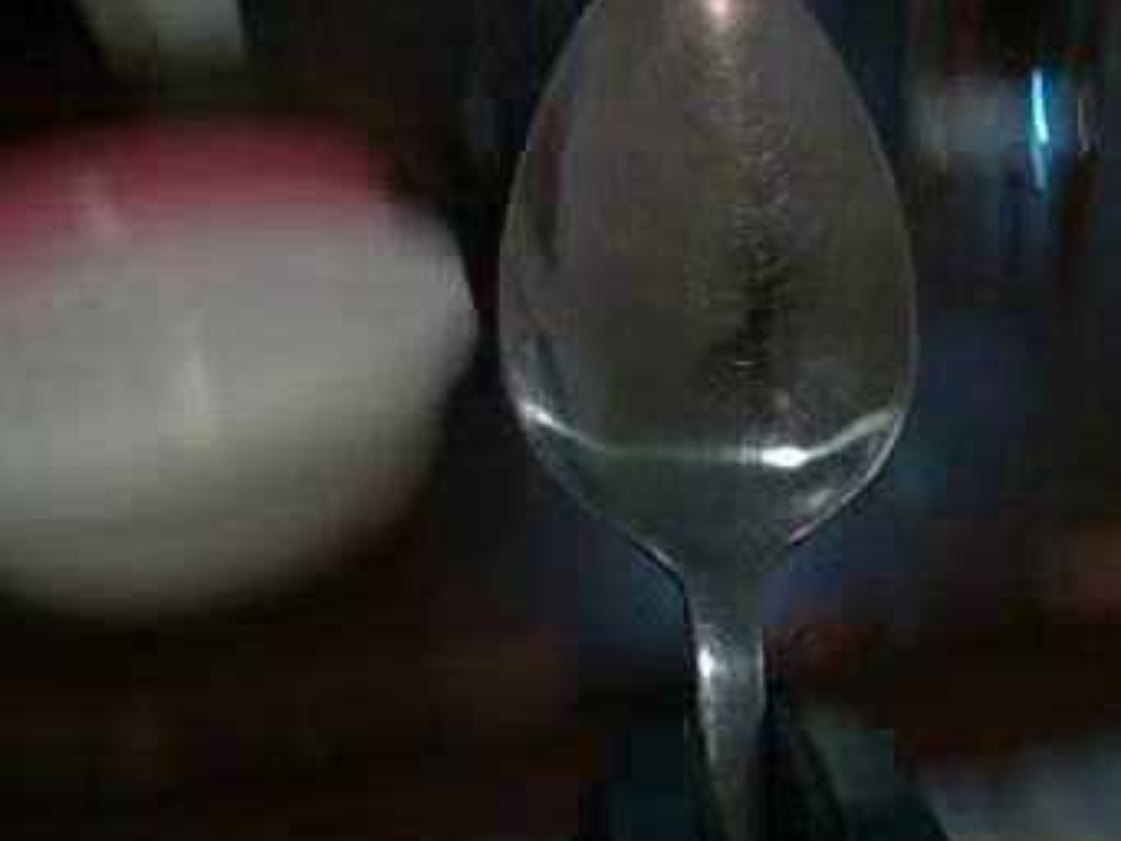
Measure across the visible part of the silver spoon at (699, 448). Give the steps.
True size ≈ 3.4 cm
Edges: (534, 448), (889, 448)
Apparent size = 889 - 534 = 355 px
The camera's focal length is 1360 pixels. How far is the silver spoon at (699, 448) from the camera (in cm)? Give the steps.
Depth = focal length * true size / apparent size = 1360 * 3.4 / 355 = 13.0 cm
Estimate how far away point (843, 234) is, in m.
0.125
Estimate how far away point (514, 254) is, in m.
0.137
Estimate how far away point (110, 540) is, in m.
0.283
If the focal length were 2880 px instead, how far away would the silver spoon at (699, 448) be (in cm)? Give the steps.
Depth = focal length * true size / apparent size = 2880 * 3.4 / 355 = 27.6 cm
